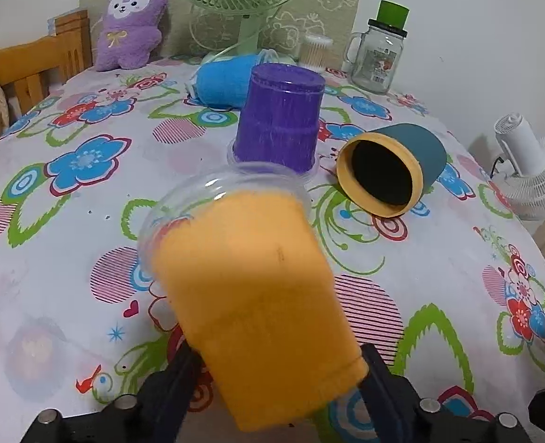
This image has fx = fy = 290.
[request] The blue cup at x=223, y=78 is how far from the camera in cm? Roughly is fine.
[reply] 28 centimetres
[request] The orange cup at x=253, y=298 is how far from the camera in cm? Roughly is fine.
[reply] 8 centimetres
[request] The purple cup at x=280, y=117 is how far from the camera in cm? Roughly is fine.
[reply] 19 centimetres
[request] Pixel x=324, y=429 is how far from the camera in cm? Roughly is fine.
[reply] 10 centimetres
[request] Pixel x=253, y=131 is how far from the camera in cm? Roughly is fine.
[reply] 20 centimetres
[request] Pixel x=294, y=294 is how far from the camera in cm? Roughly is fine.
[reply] 8 centimetres
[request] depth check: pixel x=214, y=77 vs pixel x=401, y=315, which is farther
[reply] pixel x=214, y=77
